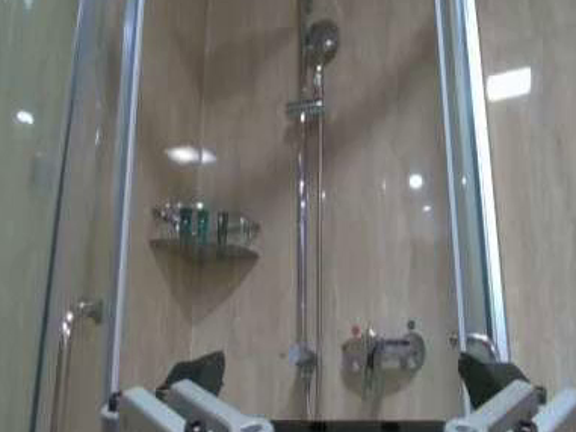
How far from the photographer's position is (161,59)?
4.763 ft

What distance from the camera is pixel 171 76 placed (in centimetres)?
149.2

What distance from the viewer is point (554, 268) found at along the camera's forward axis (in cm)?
112.8

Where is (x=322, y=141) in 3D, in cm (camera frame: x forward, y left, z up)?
(142.9, -10.2, 16.5)

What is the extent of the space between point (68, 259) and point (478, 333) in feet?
2.02

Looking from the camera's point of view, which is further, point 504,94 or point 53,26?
point 504,94

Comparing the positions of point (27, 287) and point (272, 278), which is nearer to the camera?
point (27, 287)

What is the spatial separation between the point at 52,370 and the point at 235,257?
0.91 m

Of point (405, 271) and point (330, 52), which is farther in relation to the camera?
point (330, 52)

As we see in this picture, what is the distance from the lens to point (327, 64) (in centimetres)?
148.0

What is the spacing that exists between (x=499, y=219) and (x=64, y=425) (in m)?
1.02

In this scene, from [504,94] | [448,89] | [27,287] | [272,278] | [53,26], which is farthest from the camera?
[272,278]

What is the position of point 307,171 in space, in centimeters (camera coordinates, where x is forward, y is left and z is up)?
(142.7, -5.7, 9.8)

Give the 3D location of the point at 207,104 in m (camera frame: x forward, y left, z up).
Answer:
(1.633, 0.263, 0.276)

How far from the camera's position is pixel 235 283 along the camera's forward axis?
1.45 meters

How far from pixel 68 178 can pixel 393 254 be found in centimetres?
89.0

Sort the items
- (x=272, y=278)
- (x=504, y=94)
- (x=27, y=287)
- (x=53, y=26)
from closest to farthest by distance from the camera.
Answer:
(x=27, y=287), (x=53, y=26), (x=504, y=94), (x=272, y=278)

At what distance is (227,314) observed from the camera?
143.7 centimetres

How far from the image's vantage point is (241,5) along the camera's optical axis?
1669 mm

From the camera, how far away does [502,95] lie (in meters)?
1.26

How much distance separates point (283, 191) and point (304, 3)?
463 mm

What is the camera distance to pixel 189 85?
1.57 metres

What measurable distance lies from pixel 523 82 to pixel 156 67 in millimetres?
1006
